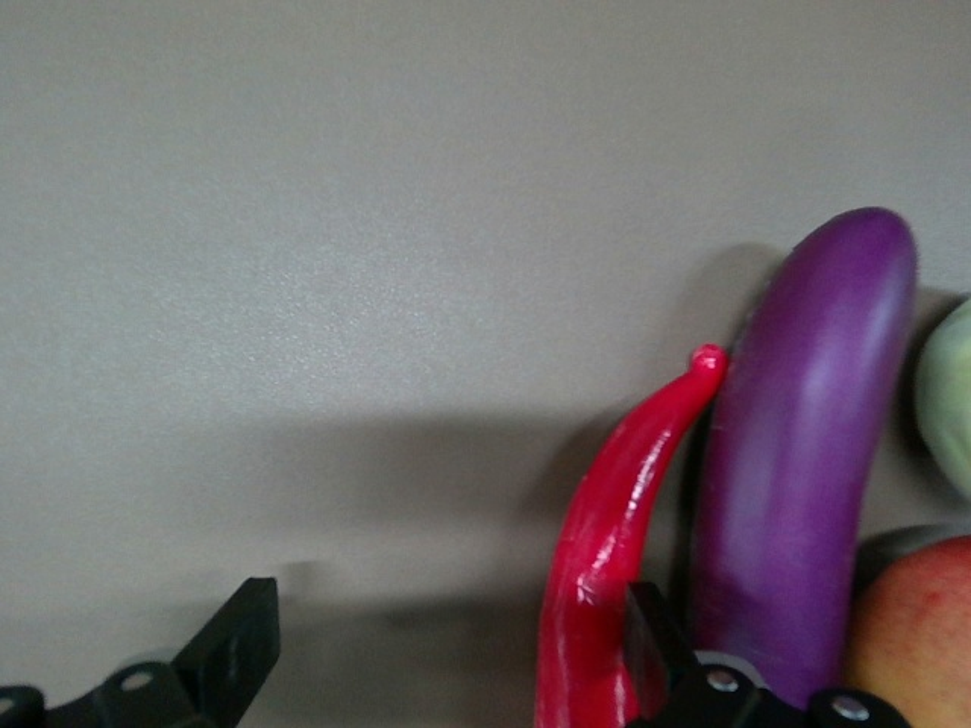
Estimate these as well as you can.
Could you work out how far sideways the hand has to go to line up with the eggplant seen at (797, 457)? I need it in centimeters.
8.5 to the right
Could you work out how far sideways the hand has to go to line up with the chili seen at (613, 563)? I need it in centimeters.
4.2 to the right
